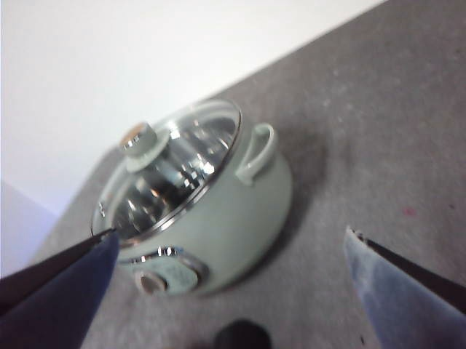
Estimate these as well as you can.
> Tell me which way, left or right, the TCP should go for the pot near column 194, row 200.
Left
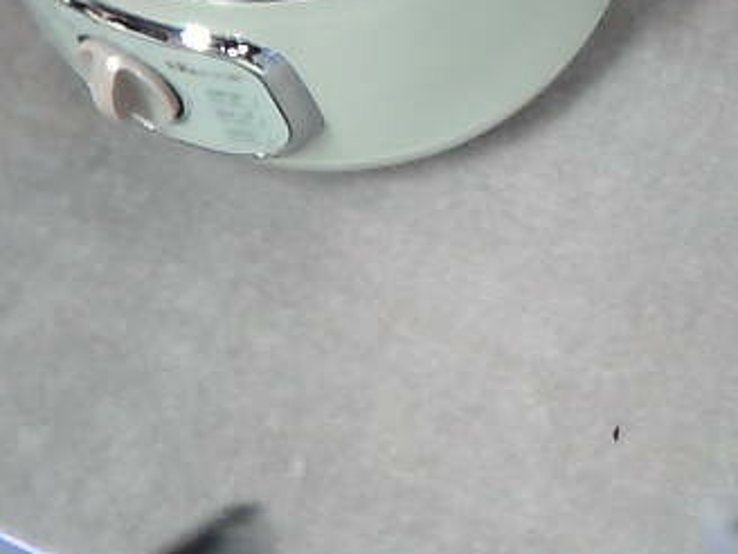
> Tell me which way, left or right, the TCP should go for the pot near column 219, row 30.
Left
